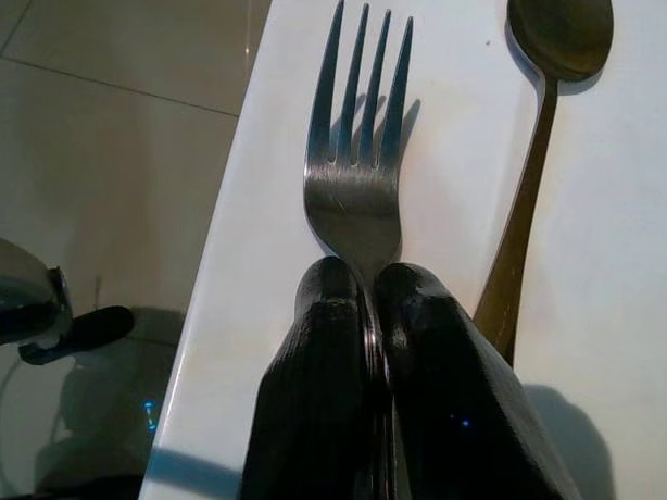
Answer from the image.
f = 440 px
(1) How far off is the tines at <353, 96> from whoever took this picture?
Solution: 12.6 centimetres.
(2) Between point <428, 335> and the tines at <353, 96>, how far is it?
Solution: 8.1 centimetres.
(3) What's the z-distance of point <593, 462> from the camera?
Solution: 9.9 centimetres.
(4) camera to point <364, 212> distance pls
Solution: 11.8 centimetres.
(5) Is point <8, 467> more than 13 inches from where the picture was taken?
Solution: Yes.
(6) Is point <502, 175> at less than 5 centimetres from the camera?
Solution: No.
